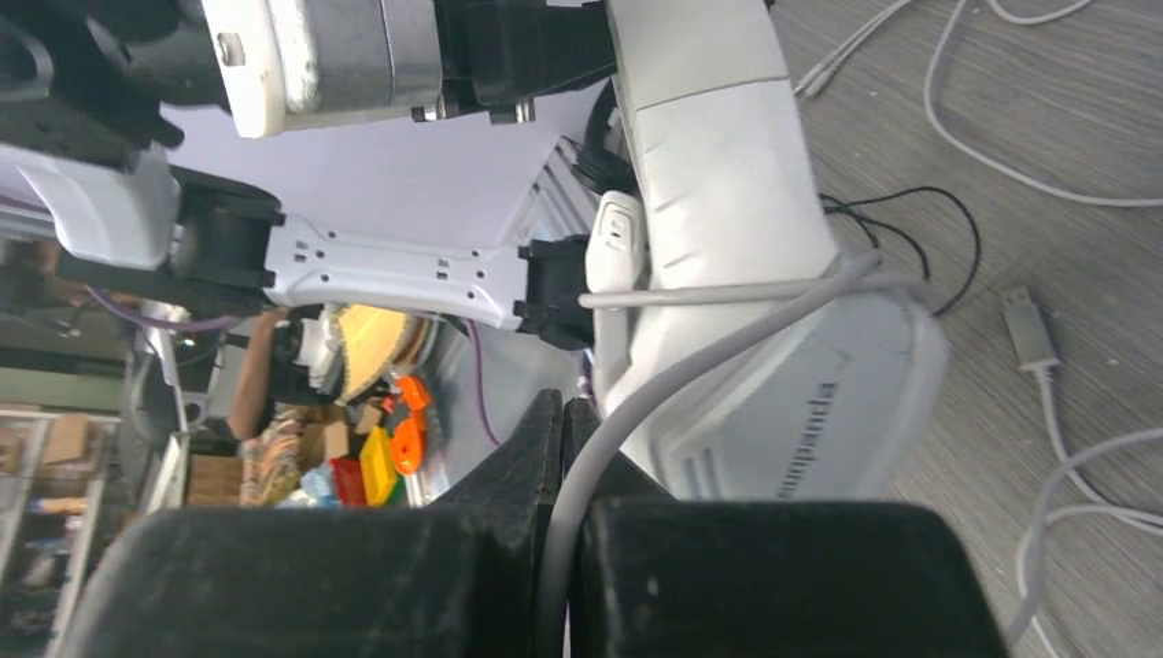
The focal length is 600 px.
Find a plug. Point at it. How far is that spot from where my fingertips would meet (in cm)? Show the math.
Where the fingertips would meet: at (562, 408), depth ≈ 14.9 cm
Plug: at (1027, 328), depth ≈ 32.5 cm
Ahead = object depth - fingertip depth = 32.5 - 14.9 = 17.6 cm
Right of the fingertips ≈ 25.5 cm
Down from the fingertips ≈ -2.2 cm
Straight-line distance = √(ahead² + right² + down²) = √(17.6² + 25.5² + (-2.2)²) = 31.1 cm
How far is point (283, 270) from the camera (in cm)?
43.4
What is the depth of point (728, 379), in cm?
15.1
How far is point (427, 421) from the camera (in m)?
0.911
